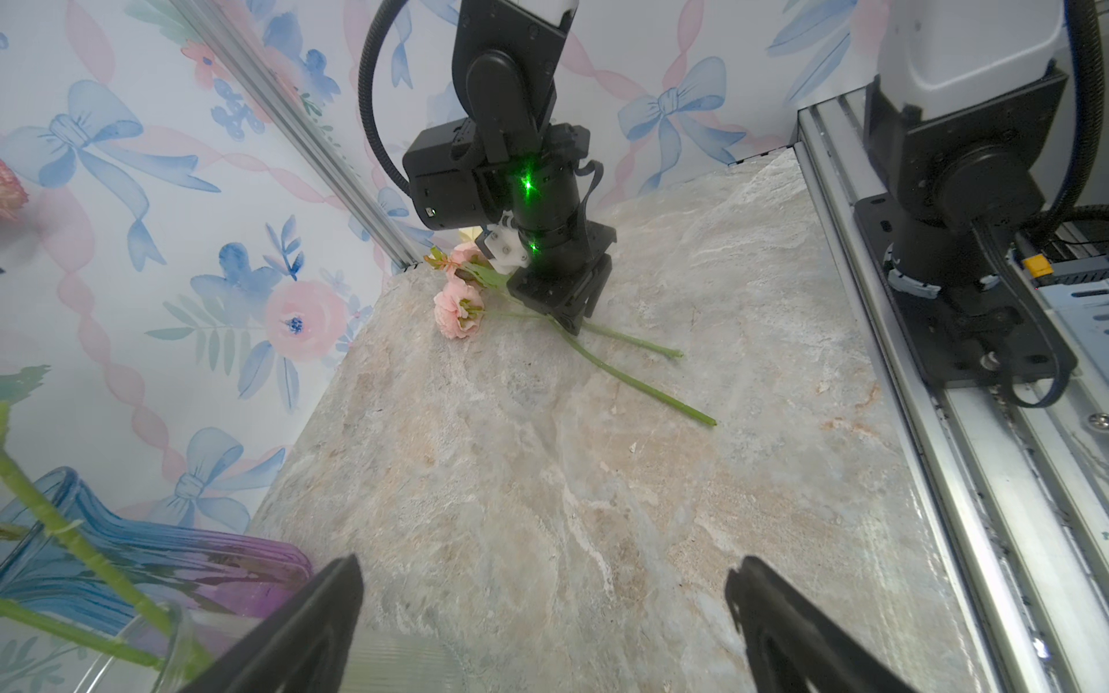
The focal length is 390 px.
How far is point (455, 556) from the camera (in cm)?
35.9
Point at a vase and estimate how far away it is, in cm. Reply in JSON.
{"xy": [214, 571], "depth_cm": 34.9}
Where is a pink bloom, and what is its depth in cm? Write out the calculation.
Location: (306, 311)
Endpoints: (306, 280), (306, 360)
Size in pixels = 360 - 280 = 80 px
Real size ≈ 12.8 cm
Distance = focal length × real size / size in pixels = 390 × 12.8 / 80 = 62.4 cm
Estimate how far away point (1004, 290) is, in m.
0.28
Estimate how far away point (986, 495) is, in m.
0.23
